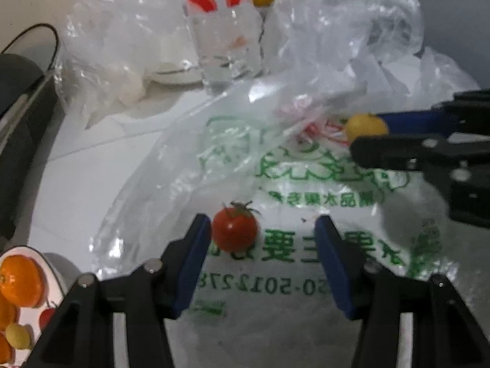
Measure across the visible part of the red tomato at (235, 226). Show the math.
True size: about 3.0 cm
Endpoints: (234, 253), (236, 202)
Size in pixels = sqrt((236 - 234)^2 + (253 - 202)^2) = 51 px
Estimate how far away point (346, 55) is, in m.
0.157
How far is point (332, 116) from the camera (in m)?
0.167
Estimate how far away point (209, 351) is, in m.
0.098
